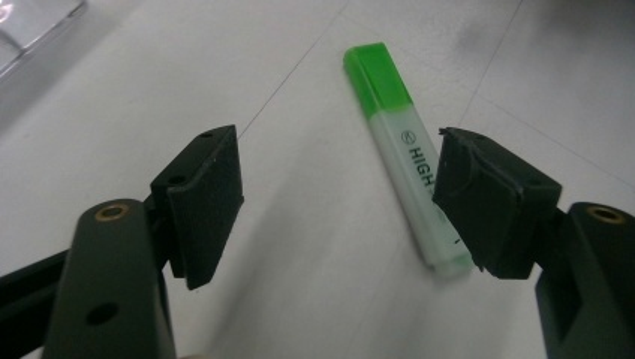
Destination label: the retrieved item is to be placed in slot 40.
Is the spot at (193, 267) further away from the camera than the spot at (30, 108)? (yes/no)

No

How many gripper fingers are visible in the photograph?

Two gripper fingers are visible.

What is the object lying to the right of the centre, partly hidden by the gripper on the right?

It is a highlighter pen with a translucent body and a green cap.

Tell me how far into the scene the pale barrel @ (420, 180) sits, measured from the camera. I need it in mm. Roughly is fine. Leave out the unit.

148

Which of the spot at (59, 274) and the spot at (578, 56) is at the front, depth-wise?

spot at (59, 274)

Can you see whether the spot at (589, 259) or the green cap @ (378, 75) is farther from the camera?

green cap @ (378, 75)

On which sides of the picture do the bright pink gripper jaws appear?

The gripper jaws at the left and right of the picture are black, not bright pink.

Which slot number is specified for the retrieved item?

The retrieved item is to be placed in slot 40.

